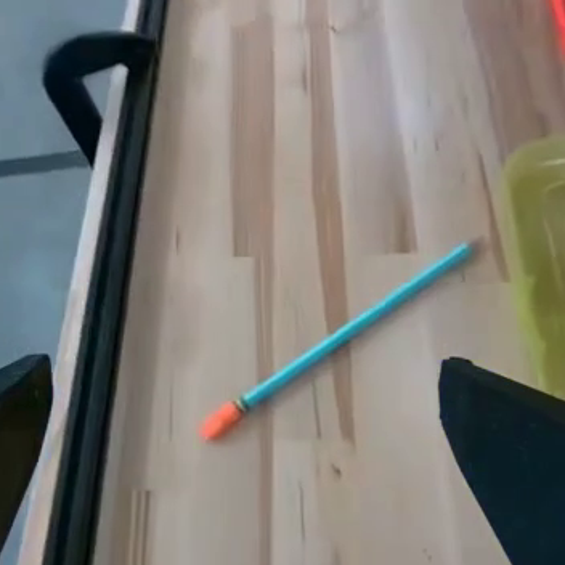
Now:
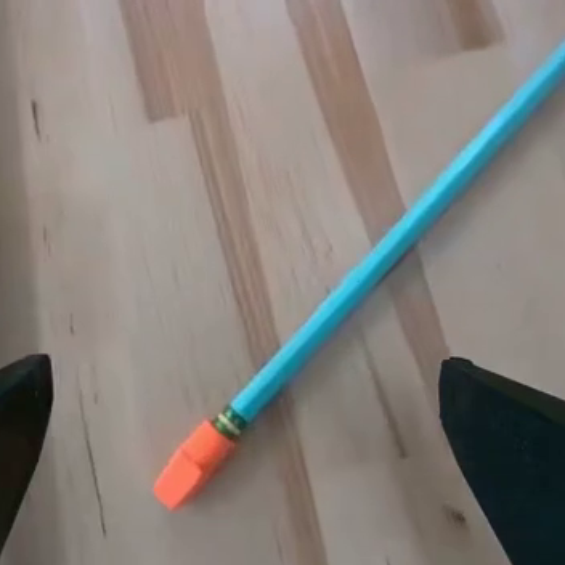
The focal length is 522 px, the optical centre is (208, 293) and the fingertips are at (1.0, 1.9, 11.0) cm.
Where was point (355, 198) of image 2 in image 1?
[326, 311]
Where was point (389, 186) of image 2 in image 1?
[344, 309]
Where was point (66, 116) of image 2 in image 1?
[193, 244]
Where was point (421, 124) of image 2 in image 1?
[366, 283]
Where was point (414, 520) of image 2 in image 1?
[317, 469]
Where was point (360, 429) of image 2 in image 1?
[302, 423]
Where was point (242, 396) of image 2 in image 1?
[249, 393]
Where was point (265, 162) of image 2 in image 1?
[286, 287]
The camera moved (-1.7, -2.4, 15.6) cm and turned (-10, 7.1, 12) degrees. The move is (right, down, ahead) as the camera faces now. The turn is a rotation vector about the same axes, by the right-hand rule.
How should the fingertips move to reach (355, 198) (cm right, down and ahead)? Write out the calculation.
Same point in image 1: (326, 311)
Lens distortion: small
With the camera's turn undone = (326, 311) rotated by (10, -7.1, -12) degrees = (253, 202)
Shift in x = 253 - 355 = -102 px
Pixels from centre = 253 - 208 = 45 px
Depth = (focal length · move right - pixels from centre · move ahead) / shift = (522 · (-1.7) - 45 · 15.6) / (-102) = (-887.4 - 702) / (-102) = -1589.4 / (-102) = 15.6 cm
Right of the camera = (x - centre x) · depth / focal length = (355 - 208) · 15.6 / 522 = 4.4 cm
Down from the camera = (y - centre y) · depth / focal length = (198 - 293) · 15.6 / 522 = -2.8 cm
From the fingertips = (right, down, depth) - fingertips = (4.4, -2.8, 15.6) - (1.0, 1.9, 11.0) = (3.4, -4.7, 4.6) cm
Between the fingers? no
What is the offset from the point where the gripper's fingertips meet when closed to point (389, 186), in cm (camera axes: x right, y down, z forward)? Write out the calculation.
Same point in image 1: (344, 309)
Lens distortion: small
With the camera's turn undone = (344, 309) rotated by (10, -7.1, -12) degrees = (269, 197)
Shift in x = 269 - 389 = -120 px
Pixels from centre = 269 - 208 = 61 px
Depth = (focal length · move right - pixels from centre · move ahead) / shift = (522 · (-1.7) - 61 · 15.6) / (-120) = (-887.4 - 951.6) / (-120) = -1839 / (-120) = 15.3 cm
Right of the camera = (x - centre x) · depth / focal length = (389 - 208) · 15.3 / 522 = 5.3 cm
Down from the camera = (y - centre y) · depth / focal length = (186 - 293) · 15.3 / 522 = -3.1 cm
From the fingertips = (right, down, depth) - fingertips = (5.3, -3.1, 15.3) - (1.0, 1.9, 11.0) = (4.3, -5.0, 4.3) cm
Between the fingers? no
